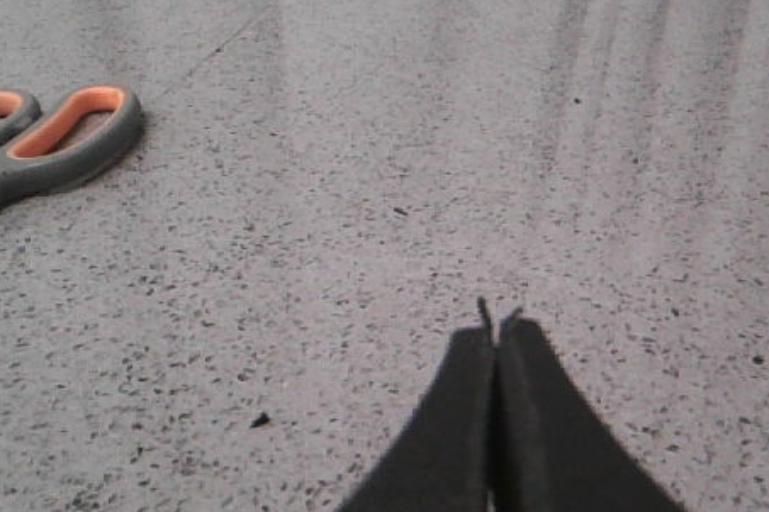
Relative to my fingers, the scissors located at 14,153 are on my left.
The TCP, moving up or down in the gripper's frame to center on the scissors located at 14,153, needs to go 0.030 m down.
